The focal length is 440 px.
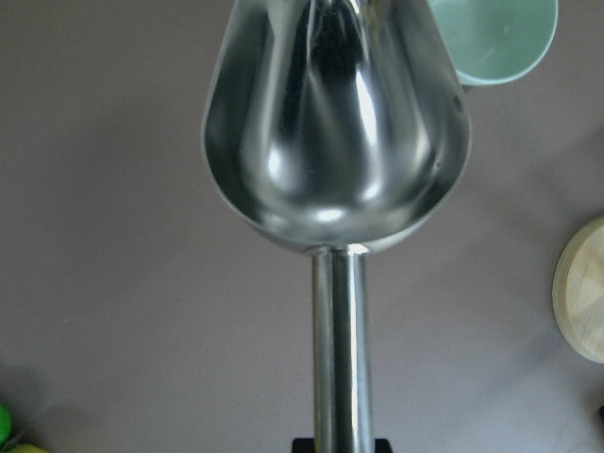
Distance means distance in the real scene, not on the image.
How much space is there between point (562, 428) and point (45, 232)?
1.724ft

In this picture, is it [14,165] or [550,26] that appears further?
[550,26]

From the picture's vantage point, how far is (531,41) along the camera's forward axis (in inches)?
14.85

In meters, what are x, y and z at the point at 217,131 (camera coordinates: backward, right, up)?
(-0.119, -0.023, 0.026)

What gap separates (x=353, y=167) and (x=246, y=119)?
31 mm

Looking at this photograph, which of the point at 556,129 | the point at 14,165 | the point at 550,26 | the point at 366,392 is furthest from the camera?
the point at 556,129

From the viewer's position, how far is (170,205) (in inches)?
14.27

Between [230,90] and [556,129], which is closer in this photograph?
[230,90]

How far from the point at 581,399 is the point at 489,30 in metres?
0.38

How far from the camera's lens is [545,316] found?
0.44m

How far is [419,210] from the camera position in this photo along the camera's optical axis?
4.51 inches

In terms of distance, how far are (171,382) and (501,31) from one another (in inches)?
16.58

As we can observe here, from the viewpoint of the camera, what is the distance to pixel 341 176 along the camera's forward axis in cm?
10.7

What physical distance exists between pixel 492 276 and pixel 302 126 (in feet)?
1.23

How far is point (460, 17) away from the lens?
39.2cm

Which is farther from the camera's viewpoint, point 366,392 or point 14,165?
point 14,165

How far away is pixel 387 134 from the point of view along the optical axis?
10.8 centimetres

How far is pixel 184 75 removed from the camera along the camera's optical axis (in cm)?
36.0

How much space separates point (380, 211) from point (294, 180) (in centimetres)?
2.3

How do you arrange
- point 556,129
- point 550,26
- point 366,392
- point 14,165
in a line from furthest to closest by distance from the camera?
point 556,129
point 550,26
point 14,165
point 366,392

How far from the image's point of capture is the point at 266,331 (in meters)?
0.38

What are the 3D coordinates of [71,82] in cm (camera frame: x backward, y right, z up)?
(-34.3, -18.3, 11.2)

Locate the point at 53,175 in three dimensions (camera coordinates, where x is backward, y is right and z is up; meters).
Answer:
(-0.344, -0.197, 0.039)
